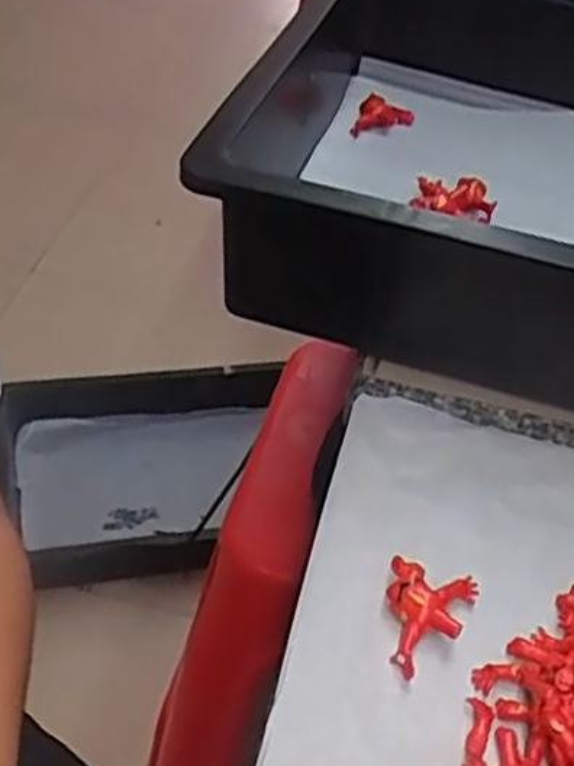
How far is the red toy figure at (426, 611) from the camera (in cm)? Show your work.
Edges: (407, 559), (407, 682)
Real size: about 4.7 cm
Apparent size = 682 - 559 = 123 px
Focal length: about 920 px
Depth = focal length * real size / apparent size = 920 * 4.7 / 123 = 35.2 cm
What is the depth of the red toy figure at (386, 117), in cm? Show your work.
Edges: (350, 129), (414, 116)
Real size: about 4.4 cm
Apparent size = sqrt((414 - 350)^2 + (129 - 116)^2) = 65 px
Depth = focal length * real size / apparent size = 920 * 4.4 / 65 = 62.3 cm
